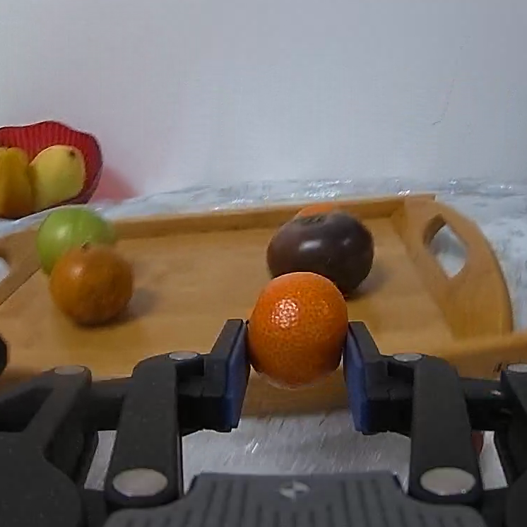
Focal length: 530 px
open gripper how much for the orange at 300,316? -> Looks like 2.6 centimeters.
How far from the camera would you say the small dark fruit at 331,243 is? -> 30.4 centimeters, roughly.
